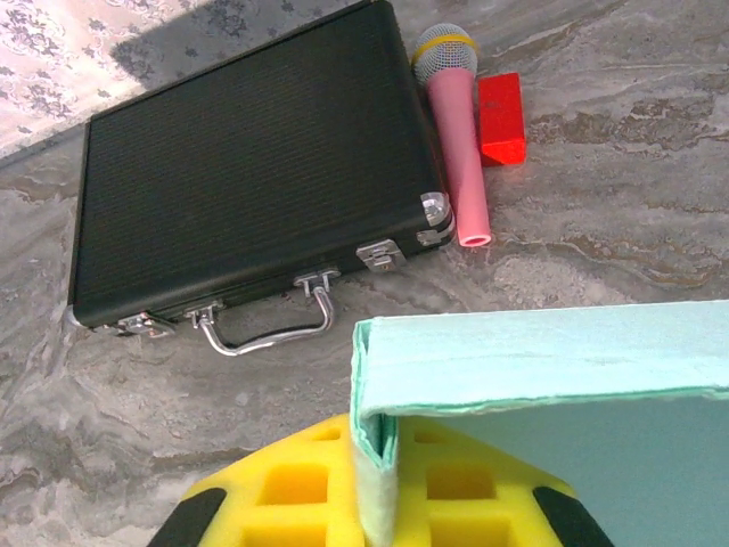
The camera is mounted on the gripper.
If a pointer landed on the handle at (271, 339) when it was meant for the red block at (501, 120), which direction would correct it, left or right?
Right

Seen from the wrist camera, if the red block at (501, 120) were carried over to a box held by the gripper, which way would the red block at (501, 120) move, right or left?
Left

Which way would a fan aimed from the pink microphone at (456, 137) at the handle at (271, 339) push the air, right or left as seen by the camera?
Left

